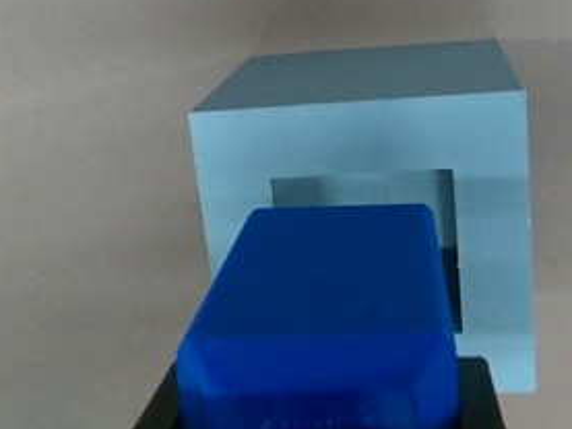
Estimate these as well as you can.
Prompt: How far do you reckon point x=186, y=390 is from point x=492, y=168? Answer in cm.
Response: Somewhere around 10.9 cm.

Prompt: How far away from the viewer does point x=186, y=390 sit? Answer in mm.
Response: Approximately 138 mm.

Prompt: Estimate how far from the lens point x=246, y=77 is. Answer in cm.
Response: It's roughly 25.7 cm from the lens.

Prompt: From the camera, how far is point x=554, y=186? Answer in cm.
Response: Somewhere near 29.0 cm.

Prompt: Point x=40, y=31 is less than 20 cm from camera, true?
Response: Nope.

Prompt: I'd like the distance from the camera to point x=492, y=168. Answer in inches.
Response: Depth: 8.3 in.

